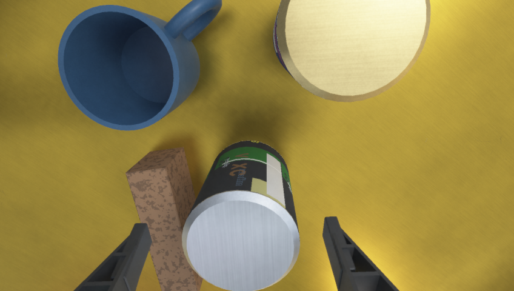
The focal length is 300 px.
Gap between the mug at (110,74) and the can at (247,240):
2.1 inches
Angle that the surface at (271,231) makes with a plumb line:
90 degrees
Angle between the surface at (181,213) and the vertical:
0 degrees
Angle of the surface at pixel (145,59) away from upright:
90 degrees
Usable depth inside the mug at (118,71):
2.8 inches
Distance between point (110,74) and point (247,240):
6.7 inches
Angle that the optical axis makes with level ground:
72 degrees
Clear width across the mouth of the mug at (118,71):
2.7 inches
